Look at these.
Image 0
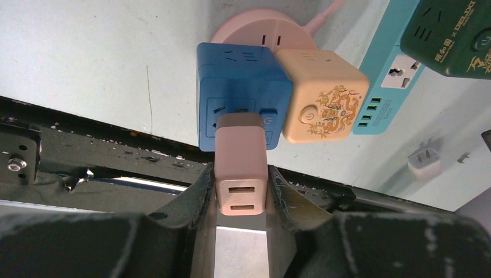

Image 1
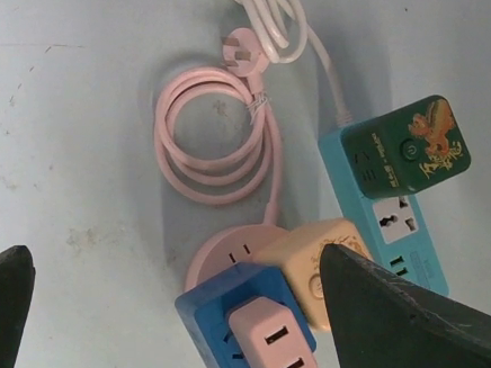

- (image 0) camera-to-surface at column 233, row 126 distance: 13.1 centimetres.
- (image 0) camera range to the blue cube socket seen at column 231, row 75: 15.0 centimetres.
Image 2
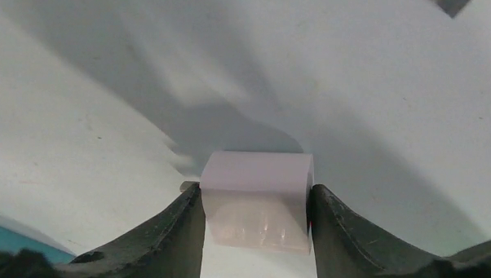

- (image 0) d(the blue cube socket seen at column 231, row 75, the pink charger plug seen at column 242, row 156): 5.6 centimetres.
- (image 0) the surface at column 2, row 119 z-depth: 21.9 centimetres.
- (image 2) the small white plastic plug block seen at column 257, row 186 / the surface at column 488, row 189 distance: 10.2 centimetres.
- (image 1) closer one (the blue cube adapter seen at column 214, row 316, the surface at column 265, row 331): The surface at column 265, row 331.
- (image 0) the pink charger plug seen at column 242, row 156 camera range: 11.9 centimetres.
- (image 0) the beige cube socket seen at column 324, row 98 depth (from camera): 17.0 centimetres.
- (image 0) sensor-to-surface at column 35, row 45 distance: 19.1 centimetres.
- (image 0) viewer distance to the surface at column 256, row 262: 51.1 centimetres.
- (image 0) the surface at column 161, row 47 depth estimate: 21.1 centimetres.
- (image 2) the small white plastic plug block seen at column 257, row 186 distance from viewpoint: 12.9 centimetres.
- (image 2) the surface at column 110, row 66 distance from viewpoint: 14.3 centimetres.
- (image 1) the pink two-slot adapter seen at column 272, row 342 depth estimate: 23.8 centimetres.
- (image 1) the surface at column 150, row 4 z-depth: 37.7 centimetres.
